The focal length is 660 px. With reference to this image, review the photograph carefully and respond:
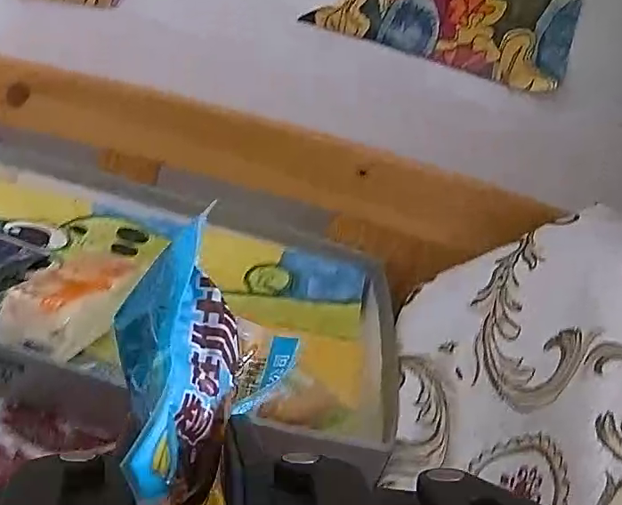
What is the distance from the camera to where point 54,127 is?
51.0cm

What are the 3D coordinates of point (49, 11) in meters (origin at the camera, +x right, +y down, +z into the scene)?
(-0.234, -0.227, 0.552)

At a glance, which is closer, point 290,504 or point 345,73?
point 290,504

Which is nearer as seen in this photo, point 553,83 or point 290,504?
point 290,504

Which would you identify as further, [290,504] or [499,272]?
[499,272]

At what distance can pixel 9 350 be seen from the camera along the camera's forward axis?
279mm

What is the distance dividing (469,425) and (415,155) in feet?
0.97

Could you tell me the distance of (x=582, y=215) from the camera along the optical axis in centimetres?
44.3

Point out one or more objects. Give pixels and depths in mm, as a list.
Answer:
- blue snack packet (186, 360): 111 mm

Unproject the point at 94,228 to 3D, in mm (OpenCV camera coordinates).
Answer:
(-165, -19, 491)

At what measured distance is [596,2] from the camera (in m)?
0.55

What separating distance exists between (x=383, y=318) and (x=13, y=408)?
0.804 ft

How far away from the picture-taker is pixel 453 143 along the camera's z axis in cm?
57.9

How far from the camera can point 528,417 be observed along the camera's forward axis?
33.2cm

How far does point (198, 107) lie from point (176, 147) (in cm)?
3.7

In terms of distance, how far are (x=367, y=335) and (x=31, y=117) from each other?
0.32m

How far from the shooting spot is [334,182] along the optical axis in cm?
51.7

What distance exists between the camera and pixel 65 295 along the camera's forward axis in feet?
0.98
